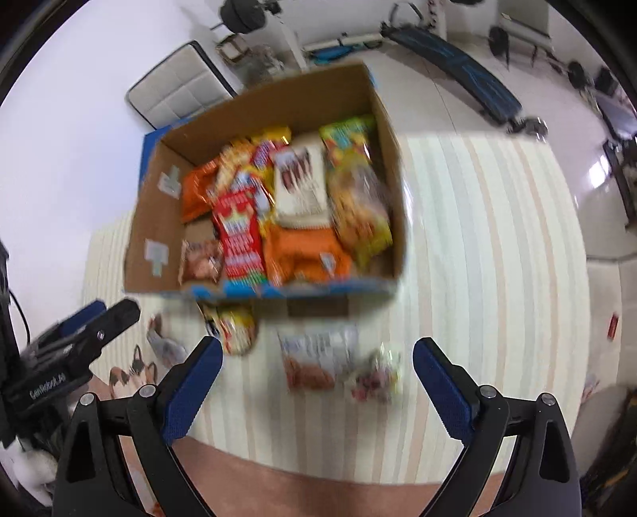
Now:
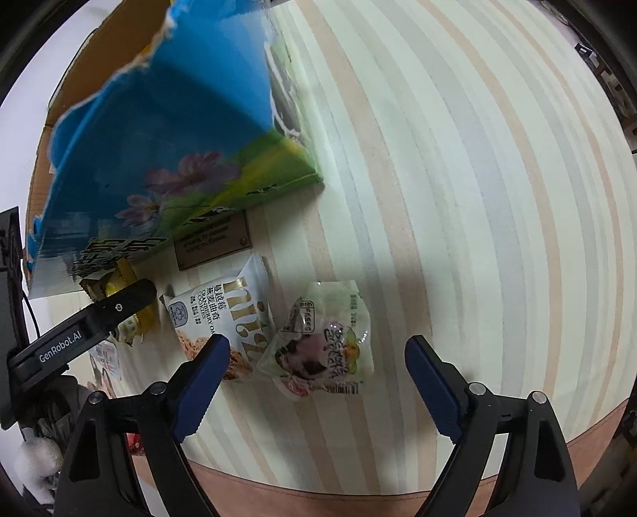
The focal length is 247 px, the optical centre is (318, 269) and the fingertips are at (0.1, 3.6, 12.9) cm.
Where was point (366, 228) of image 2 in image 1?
[410, 326]
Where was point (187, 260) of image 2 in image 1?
[295, 311]
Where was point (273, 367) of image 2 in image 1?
[352, 384]
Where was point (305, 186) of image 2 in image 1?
[385, 298]
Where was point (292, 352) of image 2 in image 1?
[366, 377]
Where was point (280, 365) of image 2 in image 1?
[358, 383]
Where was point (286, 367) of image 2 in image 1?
[362, 384]
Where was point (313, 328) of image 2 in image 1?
[379, 366]
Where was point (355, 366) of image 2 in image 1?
[394, 386]
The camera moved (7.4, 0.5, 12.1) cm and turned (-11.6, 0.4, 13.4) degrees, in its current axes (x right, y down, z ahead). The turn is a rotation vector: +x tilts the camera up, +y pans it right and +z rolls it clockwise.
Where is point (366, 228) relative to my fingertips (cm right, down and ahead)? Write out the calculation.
In image 1: (410, 326)
Lens distortion: too large to triangulate
Depth ~ 12.0 cm
Right of the camera = (x - centre x) * depth / focal length = (366 - 318) * 12.0 / 247 = 2.3 cm
Down from the camera = (y - centre y) * depth / focal length = (228 - 269) * 12.0 / 247 = -2.0 cm
From the fingertips = (right, down, depth) - fingertips = (2.3, -2.0, 12.0) - (0.1, 3.6, 12.9) = (2.2, -5.6, -0.9) cm
Would the fingertips close on that exact spot? no
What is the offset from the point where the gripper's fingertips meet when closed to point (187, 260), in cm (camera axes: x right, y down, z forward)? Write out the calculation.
In image 1: (295, 311)
Lens distortion: too large to triangulate
Depth ~ 15.6 cm
Right of the camera ~ -9.2 cm
Down from the camera ~ -0.6 cm
From the fingertips = (right, down, depth) - fingertips = (-9.2, -0.6, 15.6) - (0.1, 3.6, 12.9) = (-9.3, -4.2, 2.7) cm
Would the fingertips close on that exact spot? no
